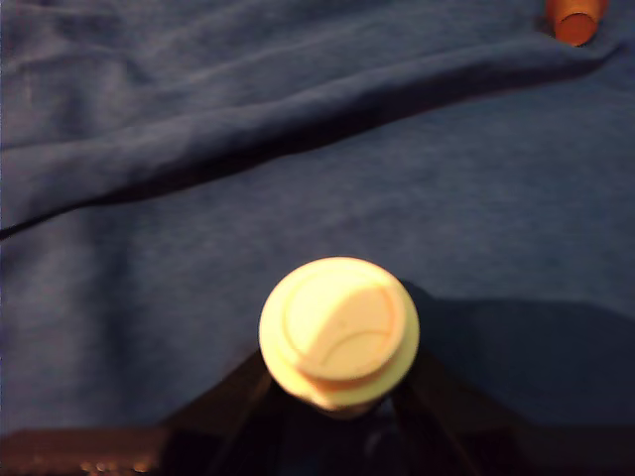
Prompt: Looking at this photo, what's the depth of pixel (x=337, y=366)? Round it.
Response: The distance between the lens and pixel (x=337, y=366) is 9 cm.

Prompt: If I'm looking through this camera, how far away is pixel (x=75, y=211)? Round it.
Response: From where the picture was taken, pixel (x=75, y=211) is about 14 cm away.

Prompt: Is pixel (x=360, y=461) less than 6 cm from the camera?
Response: no

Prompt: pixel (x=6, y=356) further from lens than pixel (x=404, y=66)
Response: no

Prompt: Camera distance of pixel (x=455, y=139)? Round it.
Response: From where the picture was taken, pixel (x=455, y=139) is about 19 cm away.

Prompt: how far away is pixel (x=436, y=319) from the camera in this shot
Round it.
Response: Pixel (x=436, y=319) sits 14 cm from the camera.

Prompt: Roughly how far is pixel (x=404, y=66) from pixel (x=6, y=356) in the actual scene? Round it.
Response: The distance from pixel (x=404, y=66) to pixel (x=6, y=356) is 17 cm.

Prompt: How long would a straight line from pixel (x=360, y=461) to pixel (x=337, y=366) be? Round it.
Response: Taking depth into account, pixel (x=360, y=461) and pixel (x=337, y=366) are 5 cm apart.

